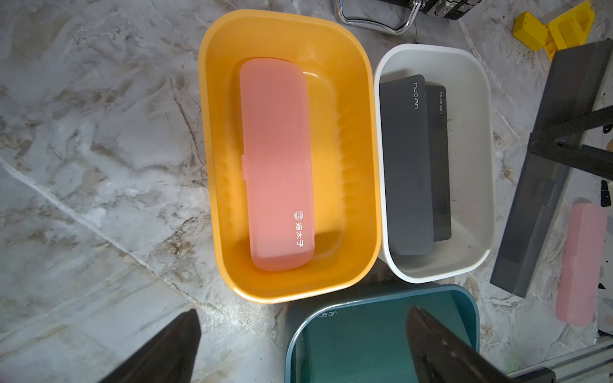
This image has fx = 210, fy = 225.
> For a 200 mm opening, is the pink case narrow enough? True or false?
True.
> I want to know how far the yellow tub at x=208, y=132 is from the pink case at x=276, y=166.
Roughly 77 mm.
> What depth would a depth sensor at the camera report for the pink case?
Roughly 235 mm.
